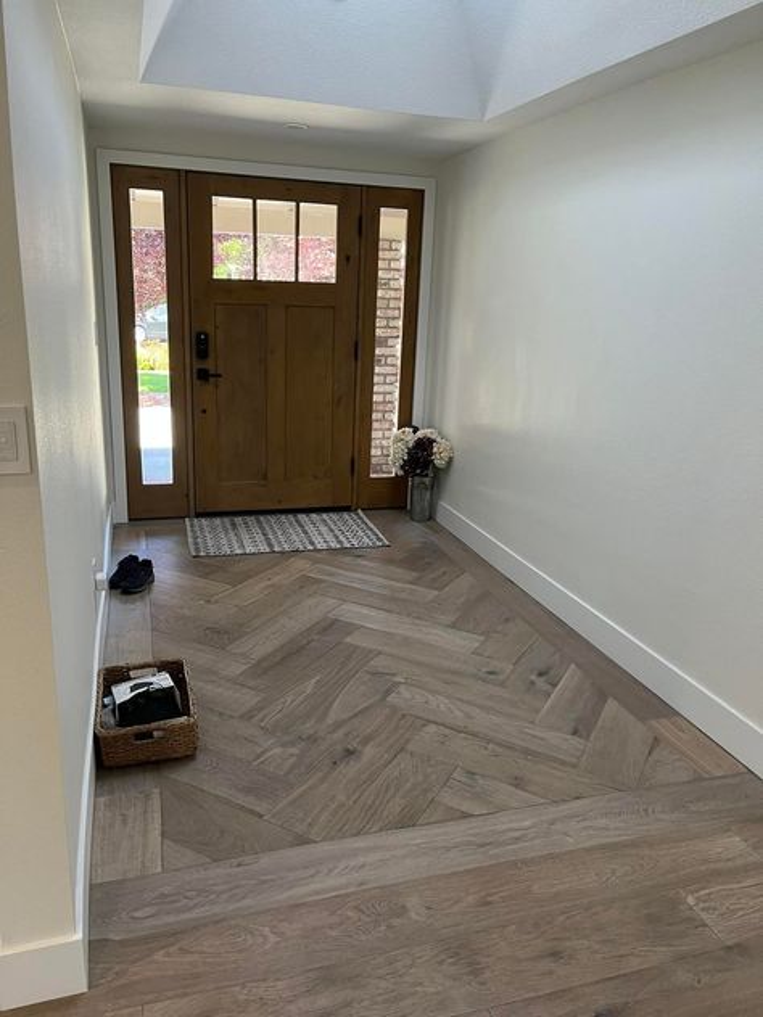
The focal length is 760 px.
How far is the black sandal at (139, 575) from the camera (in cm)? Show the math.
Opposite edges: (149, 559), (129, 596)
Real span ≈ 21.1 cm
Span in pixels = √((149 - 129)² + (596 - 559)²) = 42 px
Depth = focal length × real span / span in pixels = 760 × 21.1 / 42 = 381.8 cm
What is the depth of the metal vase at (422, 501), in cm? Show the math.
Opposite edges: (422, 475), (421, 522)
Real span ≈ 32.0 cm
Span in pixels = √((422 - 421)² + (522 - 475)²) = 47 px
Depth = focal length × real span / span in pixels = 760 × 32.0 / 47 = 517.4 cm
